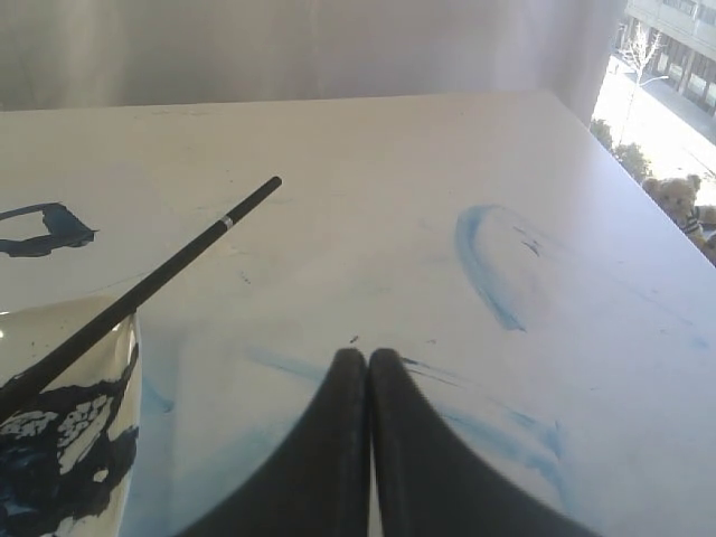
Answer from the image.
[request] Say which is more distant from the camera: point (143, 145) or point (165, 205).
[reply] Point (143, 145)
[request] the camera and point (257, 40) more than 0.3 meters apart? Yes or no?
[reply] Yes
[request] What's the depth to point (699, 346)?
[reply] 0.338 meters
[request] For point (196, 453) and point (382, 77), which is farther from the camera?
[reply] Point (382, 77)
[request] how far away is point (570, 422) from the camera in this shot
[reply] 0.296 meters
